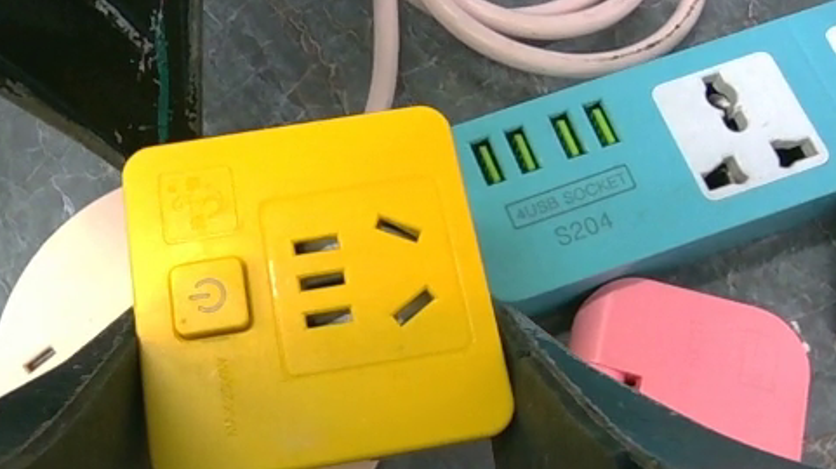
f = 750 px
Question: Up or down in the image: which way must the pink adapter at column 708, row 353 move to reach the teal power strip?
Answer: up

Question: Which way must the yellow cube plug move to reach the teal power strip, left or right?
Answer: right

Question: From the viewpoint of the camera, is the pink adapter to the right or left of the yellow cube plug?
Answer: right

